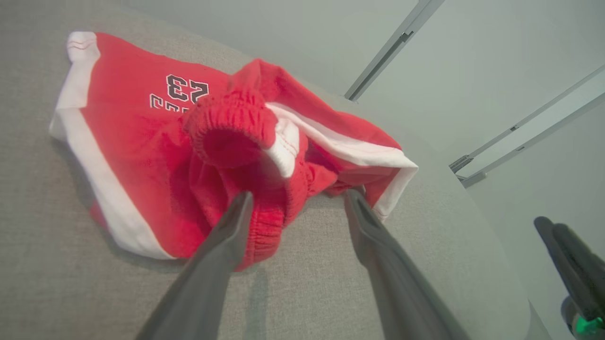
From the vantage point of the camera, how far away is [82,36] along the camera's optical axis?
174mm

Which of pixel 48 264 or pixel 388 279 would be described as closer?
pixel 388 279

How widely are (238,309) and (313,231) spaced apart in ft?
0.28

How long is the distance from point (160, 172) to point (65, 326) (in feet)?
0.27

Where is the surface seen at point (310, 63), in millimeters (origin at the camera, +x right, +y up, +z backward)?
(24, 344, -682)

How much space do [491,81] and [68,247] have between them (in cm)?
121.3

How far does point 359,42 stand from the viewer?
2.159 feet

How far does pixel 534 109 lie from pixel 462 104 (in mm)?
464

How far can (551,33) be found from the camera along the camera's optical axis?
72.5cm

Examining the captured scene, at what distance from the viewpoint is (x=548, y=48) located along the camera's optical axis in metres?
0.78

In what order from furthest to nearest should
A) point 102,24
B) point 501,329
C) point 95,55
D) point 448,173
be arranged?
point 448,173, point 501,329, point 102,24, point 95,55

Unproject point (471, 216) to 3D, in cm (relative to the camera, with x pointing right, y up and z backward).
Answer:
(32.1, -7.1, -43.2)

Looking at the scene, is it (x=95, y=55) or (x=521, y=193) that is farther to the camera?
(x=521, y=193)

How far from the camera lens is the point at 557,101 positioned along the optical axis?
3.357 feet

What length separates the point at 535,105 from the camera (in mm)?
1036

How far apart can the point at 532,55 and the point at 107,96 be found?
4.019ft

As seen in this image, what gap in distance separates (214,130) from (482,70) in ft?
3.51

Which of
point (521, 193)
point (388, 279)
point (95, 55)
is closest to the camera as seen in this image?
point (388, 279)

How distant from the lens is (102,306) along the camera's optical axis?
4.29 inches

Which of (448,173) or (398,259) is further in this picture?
(448,173)

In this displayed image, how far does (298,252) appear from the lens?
0.601 ft

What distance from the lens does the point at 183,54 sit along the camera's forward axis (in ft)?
0.83

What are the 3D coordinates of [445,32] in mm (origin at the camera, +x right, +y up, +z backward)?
(429, 441, -676)
